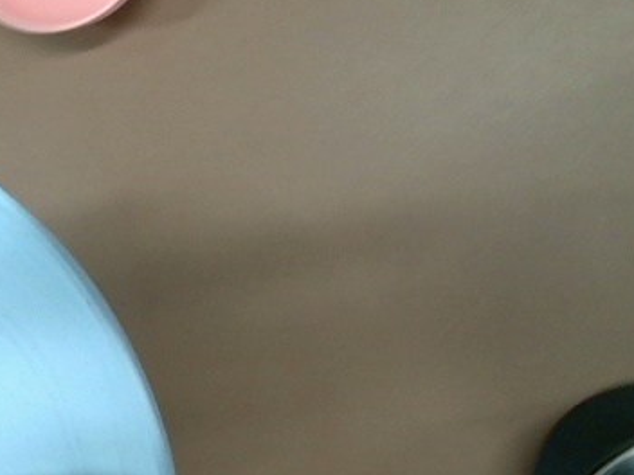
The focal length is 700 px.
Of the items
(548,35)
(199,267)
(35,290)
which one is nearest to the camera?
(35,290)

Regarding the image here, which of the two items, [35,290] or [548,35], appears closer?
[35,290]

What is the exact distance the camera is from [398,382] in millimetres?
468

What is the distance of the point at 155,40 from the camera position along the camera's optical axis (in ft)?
1.51

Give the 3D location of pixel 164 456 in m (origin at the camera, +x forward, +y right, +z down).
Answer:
(0.161, -0.036, 0.052)

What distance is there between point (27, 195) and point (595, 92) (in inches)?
14.81

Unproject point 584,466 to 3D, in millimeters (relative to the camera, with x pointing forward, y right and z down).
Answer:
(385, 141, 123)

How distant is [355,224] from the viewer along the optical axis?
460 mm

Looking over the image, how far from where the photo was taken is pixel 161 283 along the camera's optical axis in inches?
18.86

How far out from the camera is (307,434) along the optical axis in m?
0.48

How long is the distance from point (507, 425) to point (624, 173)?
0.17 m

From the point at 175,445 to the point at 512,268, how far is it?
261mm

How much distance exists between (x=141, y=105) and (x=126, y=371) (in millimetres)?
332

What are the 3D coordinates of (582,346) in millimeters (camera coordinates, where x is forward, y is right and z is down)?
(454, 163, 68)

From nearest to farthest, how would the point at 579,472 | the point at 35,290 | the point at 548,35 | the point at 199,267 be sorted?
1. the point at 35,290
2. the point at 579,472
3. the point at 548,35
4. the point at 199,267

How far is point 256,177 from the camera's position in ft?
1.52

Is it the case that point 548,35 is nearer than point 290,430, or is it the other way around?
point 548,35

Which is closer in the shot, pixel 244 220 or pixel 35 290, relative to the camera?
pixel 35 290

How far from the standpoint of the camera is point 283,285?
0.47 metres

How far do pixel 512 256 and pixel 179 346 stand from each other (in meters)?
0.23

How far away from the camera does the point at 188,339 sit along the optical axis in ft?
1.58

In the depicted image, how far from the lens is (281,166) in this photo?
461 millimetres

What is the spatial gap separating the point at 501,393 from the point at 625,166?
0.514 ft
